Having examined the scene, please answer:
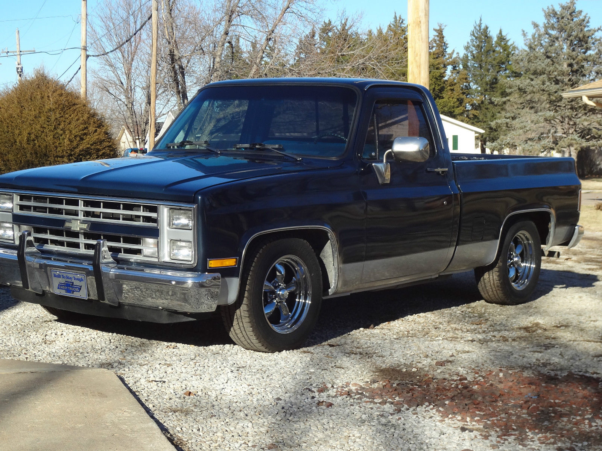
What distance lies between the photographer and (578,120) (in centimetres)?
4466

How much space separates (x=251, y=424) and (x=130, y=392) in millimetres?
783

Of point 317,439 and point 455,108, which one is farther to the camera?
point 455,108

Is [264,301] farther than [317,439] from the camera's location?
Yes

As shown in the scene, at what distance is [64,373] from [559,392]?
9.94 ft

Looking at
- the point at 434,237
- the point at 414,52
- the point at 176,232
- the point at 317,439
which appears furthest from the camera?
the point at 414,52

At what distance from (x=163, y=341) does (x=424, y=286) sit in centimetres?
384

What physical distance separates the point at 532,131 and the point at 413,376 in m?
45.2

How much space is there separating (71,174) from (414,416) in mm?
2803

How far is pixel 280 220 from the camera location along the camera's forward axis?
5.08m

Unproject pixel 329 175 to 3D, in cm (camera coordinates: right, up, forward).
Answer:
(21, 36, 551)

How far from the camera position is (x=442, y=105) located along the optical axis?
3022 inches

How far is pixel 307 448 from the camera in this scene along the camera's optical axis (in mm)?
3758

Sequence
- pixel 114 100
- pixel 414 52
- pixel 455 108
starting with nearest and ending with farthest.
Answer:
pixel 414 52 < pixel 114 100 < pixel 455 108

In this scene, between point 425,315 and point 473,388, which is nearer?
point 473,388

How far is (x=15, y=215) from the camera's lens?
541 centimetres

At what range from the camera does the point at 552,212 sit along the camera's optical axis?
7770mm

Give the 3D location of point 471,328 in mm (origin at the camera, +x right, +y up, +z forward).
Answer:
(1460, -884, 6504)

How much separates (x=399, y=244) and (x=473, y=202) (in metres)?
1.10

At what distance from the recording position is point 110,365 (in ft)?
16.5

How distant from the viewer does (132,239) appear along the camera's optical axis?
16.1ft

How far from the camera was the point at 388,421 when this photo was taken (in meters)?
4.16

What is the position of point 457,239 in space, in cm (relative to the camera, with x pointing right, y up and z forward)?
(137, -12, 664)
